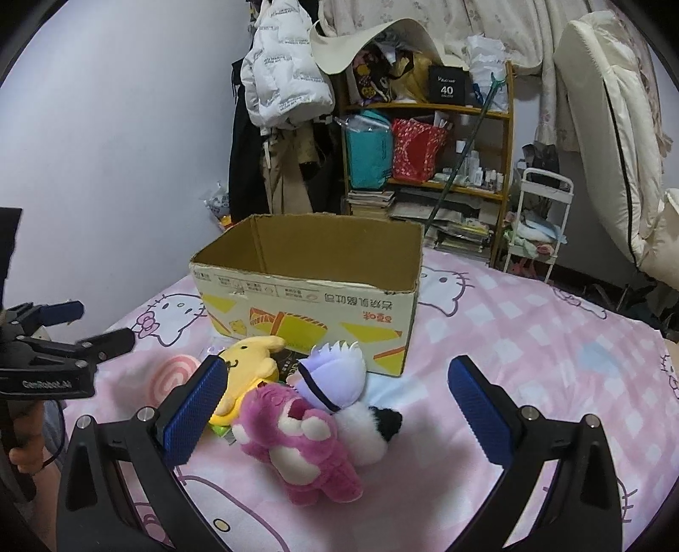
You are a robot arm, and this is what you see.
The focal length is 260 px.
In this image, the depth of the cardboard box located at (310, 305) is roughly 22.9 cm.
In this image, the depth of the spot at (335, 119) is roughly 90.2 cm.
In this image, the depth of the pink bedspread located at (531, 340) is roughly 27.1 cm.
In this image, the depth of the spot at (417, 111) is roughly 83.4 cm.
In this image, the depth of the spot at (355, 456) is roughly 17.9 cm.
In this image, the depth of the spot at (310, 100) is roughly 67.1 cm.
